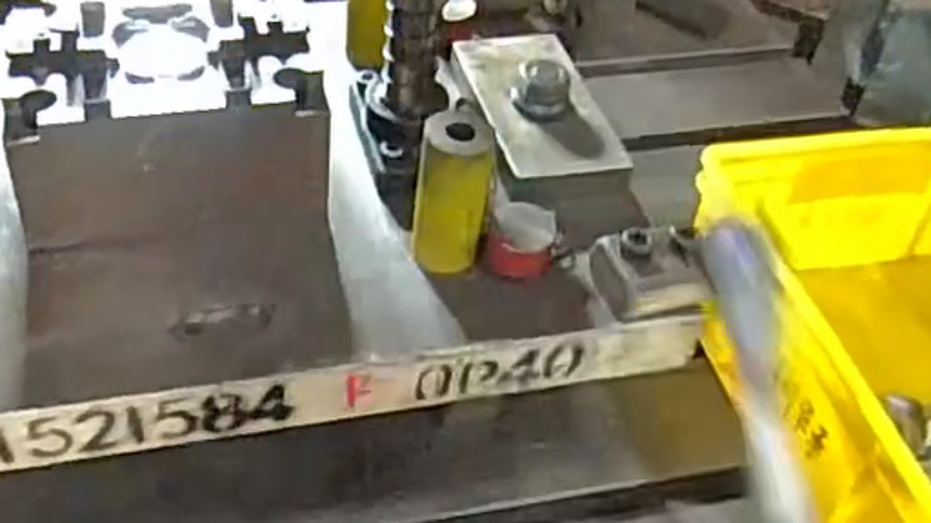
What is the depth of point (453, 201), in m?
0.567
